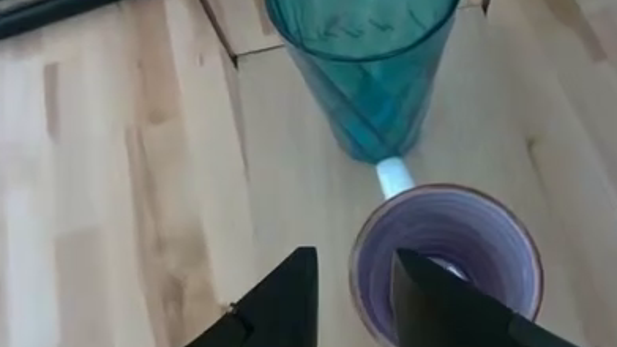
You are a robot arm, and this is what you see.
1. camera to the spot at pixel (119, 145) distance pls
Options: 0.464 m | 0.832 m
0.464 m
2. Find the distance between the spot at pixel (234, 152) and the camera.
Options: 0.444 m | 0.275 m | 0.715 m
0.444 m
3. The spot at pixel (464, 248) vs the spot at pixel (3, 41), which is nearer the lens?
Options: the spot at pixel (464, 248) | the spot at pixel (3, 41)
the spot at pixel (464, 248)
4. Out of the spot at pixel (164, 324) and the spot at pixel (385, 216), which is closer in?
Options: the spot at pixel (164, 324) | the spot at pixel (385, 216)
the spot at pixel (385, 216)
